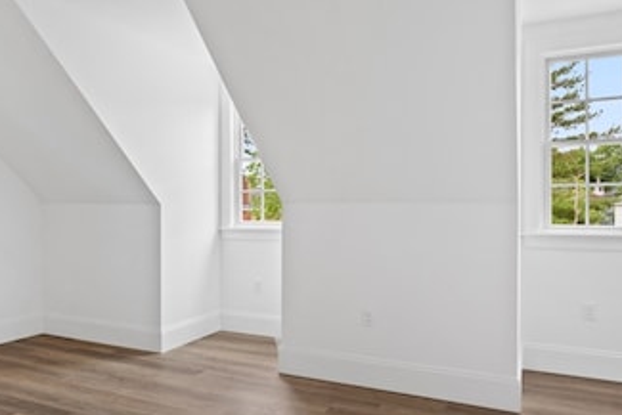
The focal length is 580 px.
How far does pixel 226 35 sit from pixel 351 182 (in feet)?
4.30

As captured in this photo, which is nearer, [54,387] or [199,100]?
[54,387]

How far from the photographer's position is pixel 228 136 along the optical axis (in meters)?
5.71

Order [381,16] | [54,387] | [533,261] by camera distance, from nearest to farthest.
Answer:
[381,16]
[54,387]
[533,261]

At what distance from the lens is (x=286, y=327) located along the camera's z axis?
4288 millimetres

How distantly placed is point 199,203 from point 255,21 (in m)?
2.47

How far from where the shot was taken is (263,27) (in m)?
3.24

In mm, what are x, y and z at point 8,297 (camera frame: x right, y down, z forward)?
(-2757, 825, 4833)

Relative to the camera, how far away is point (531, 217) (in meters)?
4.74

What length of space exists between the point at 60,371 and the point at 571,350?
3.75 metres

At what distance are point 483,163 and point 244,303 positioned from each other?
2788 millimetres

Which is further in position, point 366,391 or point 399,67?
point 366,391

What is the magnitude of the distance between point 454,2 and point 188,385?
284cm

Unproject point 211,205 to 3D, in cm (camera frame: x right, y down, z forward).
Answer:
(-99, -2, 554)

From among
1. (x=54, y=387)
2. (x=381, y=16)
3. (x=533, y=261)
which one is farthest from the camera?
(x=533, y=261)

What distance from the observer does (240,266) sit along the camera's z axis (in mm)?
5600

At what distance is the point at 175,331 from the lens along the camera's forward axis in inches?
192

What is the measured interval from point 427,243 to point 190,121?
2.49 meters

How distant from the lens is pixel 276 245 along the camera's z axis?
18.1ft

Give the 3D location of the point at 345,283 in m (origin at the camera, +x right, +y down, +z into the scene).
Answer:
(0.22, 0.54, 4.16)

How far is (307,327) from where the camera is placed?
13.9 feet

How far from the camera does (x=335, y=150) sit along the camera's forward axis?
3.84 meters
